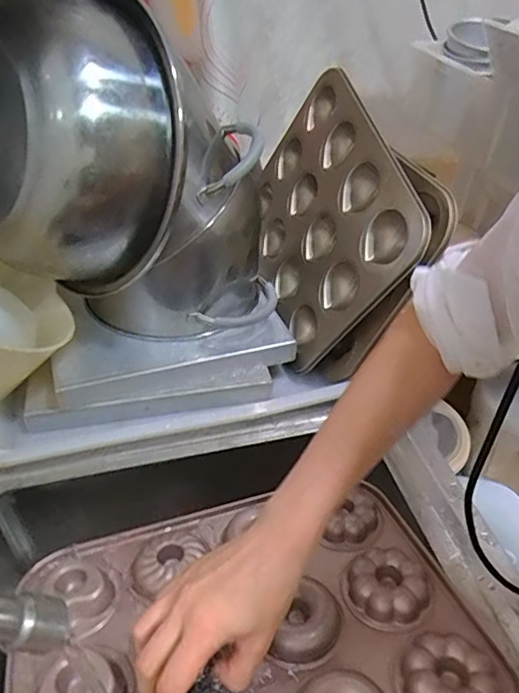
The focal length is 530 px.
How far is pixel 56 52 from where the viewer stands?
1.568ft

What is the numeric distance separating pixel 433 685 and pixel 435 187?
44.3 centimetres

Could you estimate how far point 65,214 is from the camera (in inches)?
19.37

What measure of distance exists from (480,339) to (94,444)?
0.403 m

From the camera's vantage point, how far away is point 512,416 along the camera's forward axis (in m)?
1.246

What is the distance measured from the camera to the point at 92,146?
0.468 m

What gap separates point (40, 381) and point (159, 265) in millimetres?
192

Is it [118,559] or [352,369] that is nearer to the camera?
[118,559]

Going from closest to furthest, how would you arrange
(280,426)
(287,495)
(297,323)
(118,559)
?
(287,495) < (118,559) < (280,426) < (297,323)

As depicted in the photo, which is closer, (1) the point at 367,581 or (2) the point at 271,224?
(1) the point at 367,581

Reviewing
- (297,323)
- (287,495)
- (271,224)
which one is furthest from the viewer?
(271,224)

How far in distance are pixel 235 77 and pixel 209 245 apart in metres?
0.498

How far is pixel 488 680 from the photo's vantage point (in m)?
0.372

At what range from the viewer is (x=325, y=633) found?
406 millimetres

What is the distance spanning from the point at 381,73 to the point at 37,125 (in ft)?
2.794

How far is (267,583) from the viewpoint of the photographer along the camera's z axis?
345 mm

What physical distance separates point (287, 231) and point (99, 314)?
28.2 centimetres

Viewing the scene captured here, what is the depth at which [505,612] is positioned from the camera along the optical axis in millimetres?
472

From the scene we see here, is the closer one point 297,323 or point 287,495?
point 287,495

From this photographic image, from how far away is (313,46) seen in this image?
1.030m

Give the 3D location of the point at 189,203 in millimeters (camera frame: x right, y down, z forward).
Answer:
(-71, -146, 542)

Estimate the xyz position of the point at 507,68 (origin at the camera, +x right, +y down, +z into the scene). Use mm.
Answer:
(339, -379, 724)

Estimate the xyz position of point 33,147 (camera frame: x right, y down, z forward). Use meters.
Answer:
(-0.189, -0.166, 0.443)
